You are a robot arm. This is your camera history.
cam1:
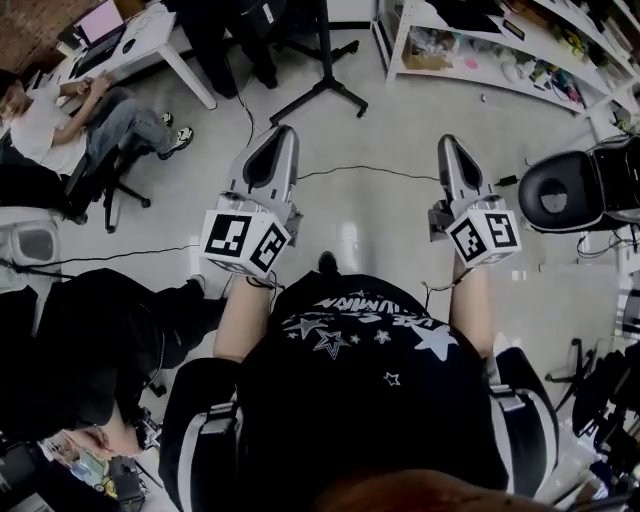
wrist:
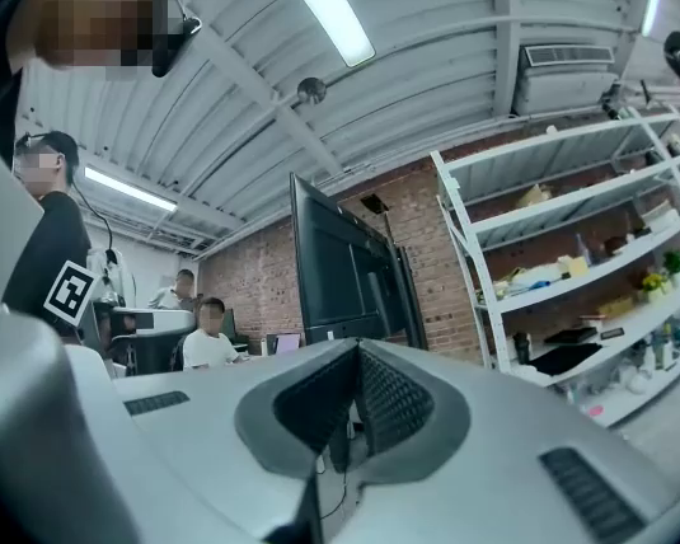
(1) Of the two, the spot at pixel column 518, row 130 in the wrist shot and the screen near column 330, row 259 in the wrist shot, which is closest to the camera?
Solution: screen near column 330, row 259 in the wrist shot
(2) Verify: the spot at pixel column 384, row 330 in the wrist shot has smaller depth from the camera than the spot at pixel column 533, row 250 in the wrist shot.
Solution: yes
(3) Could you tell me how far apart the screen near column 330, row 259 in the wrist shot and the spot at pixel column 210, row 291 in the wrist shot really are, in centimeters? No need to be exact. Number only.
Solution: 362
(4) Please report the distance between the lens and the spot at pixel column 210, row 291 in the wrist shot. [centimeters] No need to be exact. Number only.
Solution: 335
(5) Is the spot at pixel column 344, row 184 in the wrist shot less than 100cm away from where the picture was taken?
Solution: no
